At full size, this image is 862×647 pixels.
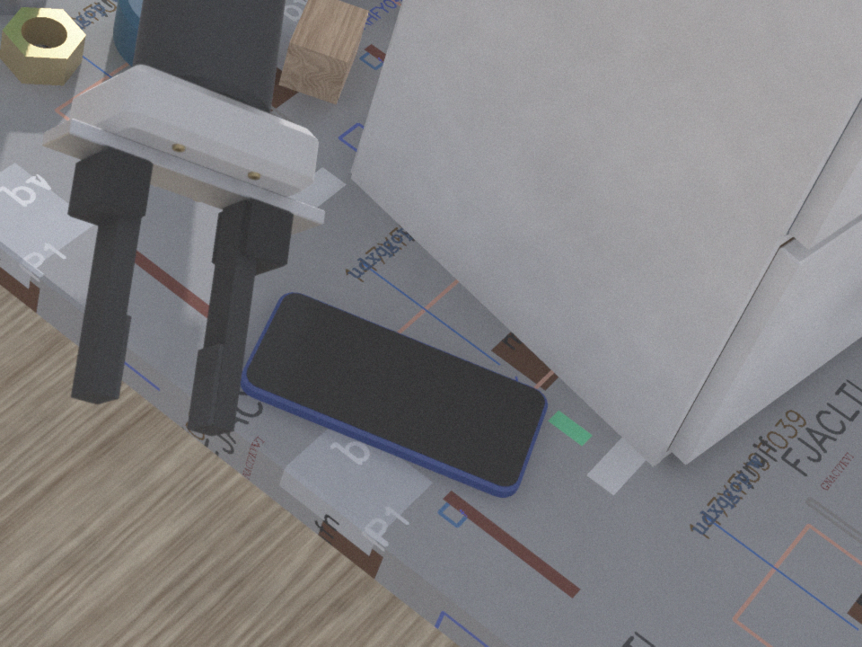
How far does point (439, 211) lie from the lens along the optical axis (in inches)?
41.78

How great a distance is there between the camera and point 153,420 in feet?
5.896

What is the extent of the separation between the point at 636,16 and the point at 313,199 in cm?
25.2

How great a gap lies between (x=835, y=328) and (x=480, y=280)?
0.185 metres

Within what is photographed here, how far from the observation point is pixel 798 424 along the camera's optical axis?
106.8 centimetres

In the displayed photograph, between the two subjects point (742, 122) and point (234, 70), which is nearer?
point (234, 70)

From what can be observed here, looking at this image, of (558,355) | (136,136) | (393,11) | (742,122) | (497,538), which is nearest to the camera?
(136,136)

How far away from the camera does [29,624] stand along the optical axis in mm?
1638

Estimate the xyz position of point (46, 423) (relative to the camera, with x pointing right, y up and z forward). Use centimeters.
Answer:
(-33.5, -8.7, 176.7)

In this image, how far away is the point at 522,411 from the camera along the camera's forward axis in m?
1.017

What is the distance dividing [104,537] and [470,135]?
80.0 cm

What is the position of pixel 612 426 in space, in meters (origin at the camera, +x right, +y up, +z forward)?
(0.093, -0.052, 1.035)

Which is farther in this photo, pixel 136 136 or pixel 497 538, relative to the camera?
pixel 497 538

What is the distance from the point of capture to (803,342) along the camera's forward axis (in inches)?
40.11

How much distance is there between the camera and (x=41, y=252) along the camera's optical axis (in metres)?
1.019

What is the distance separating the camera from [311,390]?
3.259ft

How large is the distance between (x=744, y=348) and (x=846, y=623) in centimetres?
15.0
